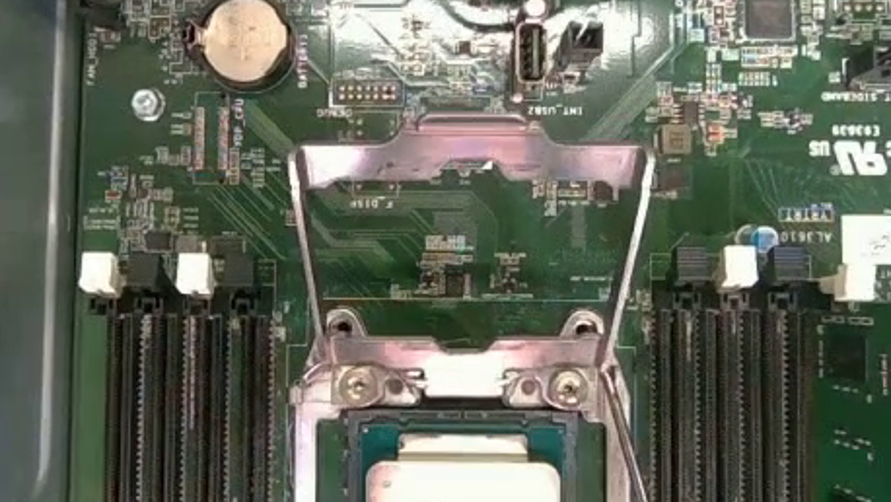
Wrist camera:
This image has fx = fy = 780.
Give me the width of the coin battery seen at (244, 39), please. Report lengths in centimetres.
2.4 cm
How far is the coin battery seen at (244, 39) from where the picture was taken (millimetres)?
176 mm
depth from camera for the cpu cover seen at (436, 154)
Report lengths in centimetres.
17.9 cm
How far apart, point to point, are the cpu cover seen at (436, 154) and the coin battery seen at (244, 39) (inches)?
2.0 in
